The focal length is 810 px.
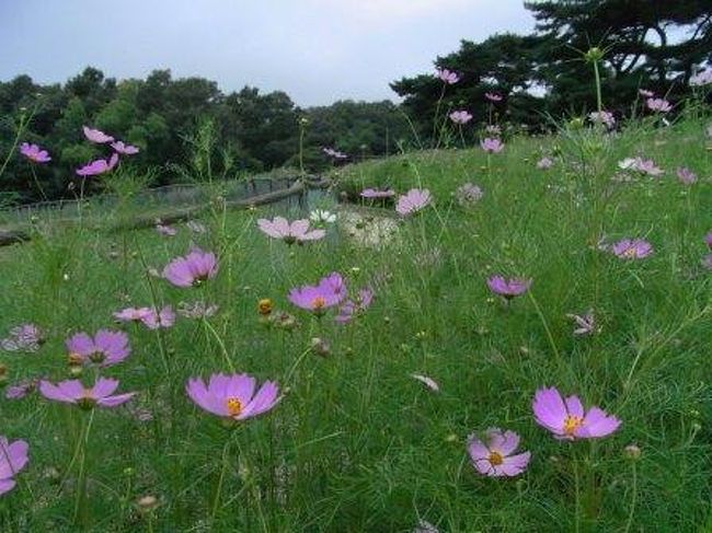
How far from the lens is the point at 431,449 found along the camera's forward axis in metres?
1.11

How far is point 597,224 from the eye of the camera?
1189 mm

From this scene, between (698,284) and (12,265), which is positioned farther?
(12,265)

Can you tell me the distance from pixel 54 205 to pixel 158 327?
1515 millimetres

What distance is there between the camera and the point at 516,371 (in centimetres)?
136

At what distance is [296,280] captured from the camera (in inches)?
68.7

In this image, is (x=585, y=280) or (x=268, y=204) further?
(x=268, y=204)

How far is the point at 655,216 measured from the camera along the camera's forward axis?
2295mm

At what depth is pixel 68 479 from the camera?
3.59 ft

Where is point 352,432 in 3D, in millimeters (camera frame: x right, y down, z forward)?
(-6, 241, 1178)

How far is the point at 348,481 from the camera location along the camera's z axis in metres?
1.08

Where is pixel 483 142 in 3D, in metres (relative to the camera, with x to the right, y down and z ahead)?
(0.45, -0.44, 2.90)

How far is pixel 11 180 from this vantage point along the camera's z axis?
4488 mm

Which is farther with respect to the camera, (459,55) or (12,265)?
(459,55)

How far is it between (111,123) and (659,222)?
13.8 ft

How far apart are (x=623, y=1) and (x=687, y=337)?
1707 cm

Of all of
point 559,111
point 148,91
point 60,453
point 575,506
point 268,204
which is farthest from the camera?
point 148,91

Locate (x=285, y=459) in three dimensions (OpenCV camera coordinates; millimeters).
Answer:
(-99, 269, 1136)

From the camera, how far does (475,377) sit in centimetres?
137

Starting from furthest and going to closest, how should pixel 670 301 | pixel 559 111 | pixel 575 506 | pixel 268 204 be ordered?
1. pixel 559 111
2. pixel 268 204
3. pixel 670 301
4. pixel 575 506

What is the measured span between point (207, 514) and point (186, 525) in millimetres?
30

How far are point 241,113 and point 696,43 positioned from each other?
10294mm

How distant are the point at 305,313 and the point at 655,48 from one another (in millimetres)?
17239
